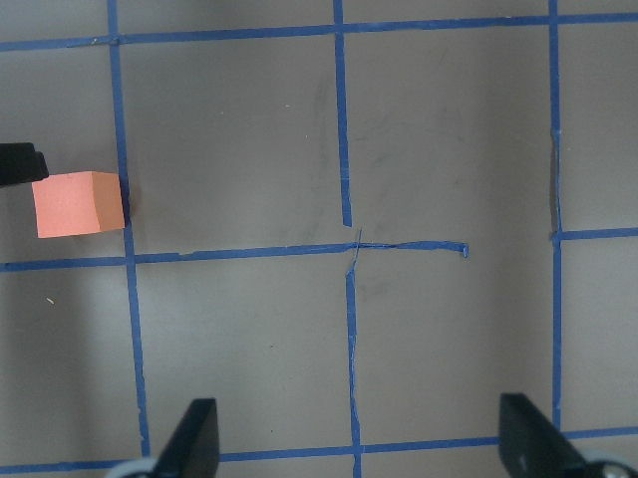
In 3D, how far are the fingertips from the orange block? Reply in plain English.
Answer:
Close to 39cm.
